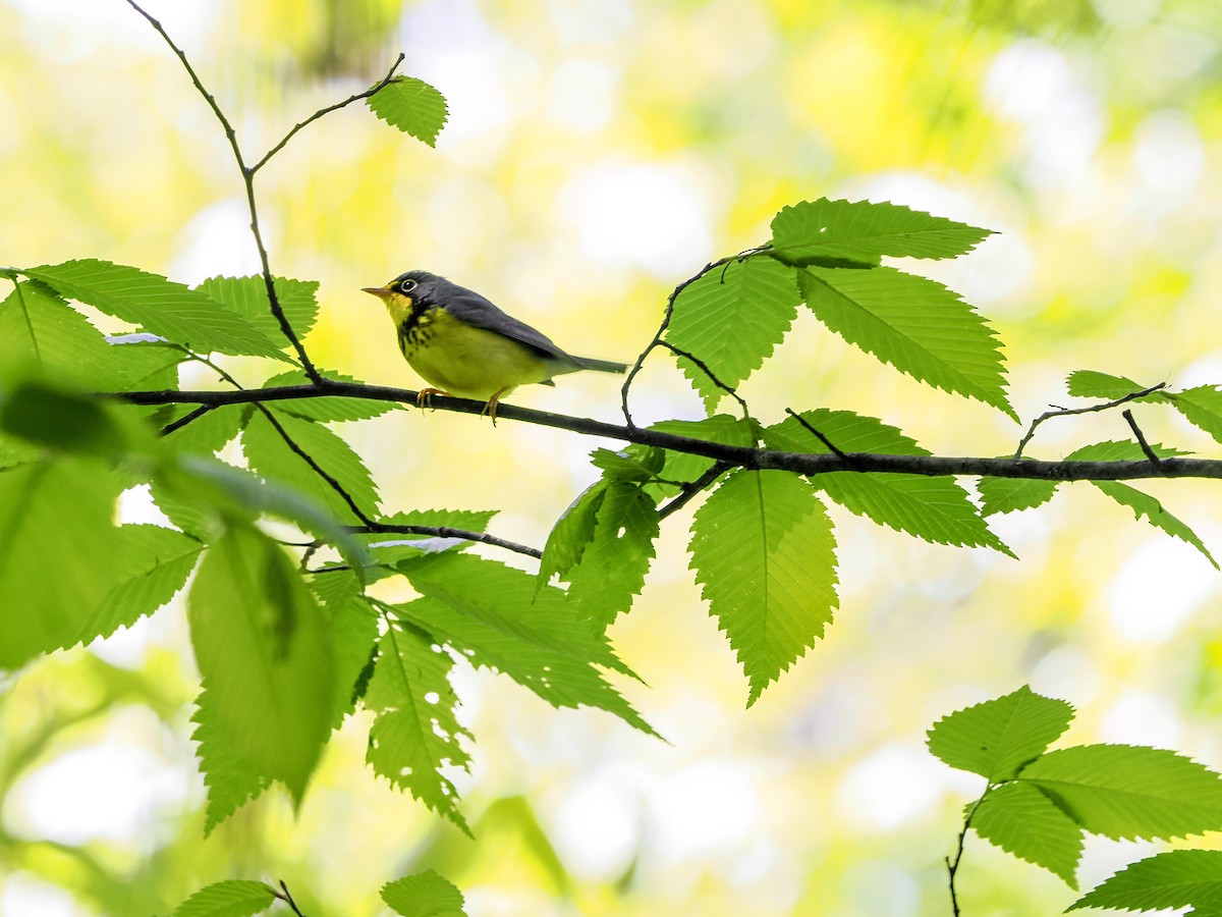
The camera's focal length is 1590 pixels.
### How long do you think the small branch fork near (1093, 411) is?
about 79 millimeters

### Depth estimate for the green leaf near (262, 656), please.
about 500 millimeters

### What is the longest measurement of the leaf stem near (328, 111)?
about 105 millimeters

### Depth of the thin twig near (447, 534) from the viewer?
about 828 millimeters

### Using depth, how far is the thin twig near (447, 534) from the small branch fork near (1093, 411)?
about 331 millimeters

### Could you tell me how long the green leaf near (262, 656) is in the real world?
about 88 millimeters

